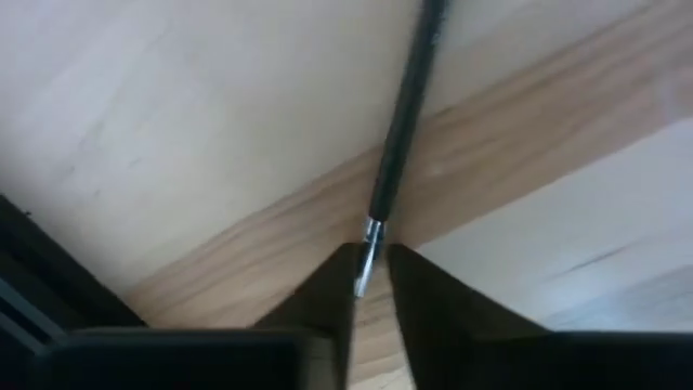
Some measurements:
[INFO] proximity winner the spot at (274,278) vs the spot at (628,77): spot at (628,77)
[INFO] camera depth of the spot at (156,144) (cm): 9.1
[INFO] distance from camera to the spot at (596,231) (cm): 9.1
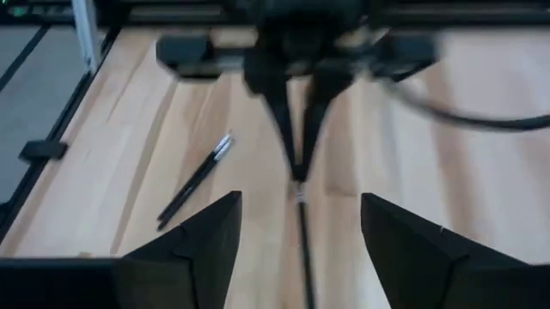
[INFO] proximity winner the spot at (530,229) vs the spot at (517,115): spot at (530,229)
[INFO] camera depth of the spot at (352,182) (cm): 32.3
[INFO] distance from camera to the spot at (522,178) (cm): 31.0
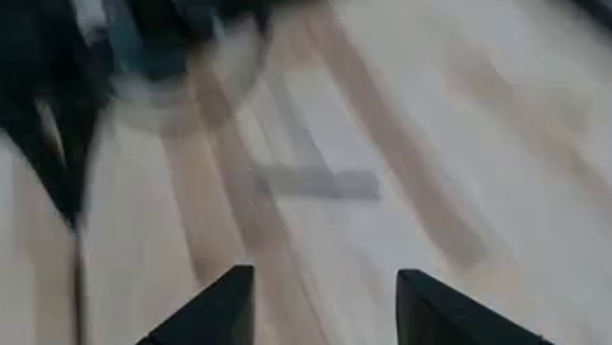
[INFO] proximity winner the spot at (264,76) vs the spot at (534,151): spot at (534,151)
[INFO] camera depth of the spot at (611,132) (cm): 45.4
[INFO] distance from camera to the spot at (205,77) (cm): 59.3
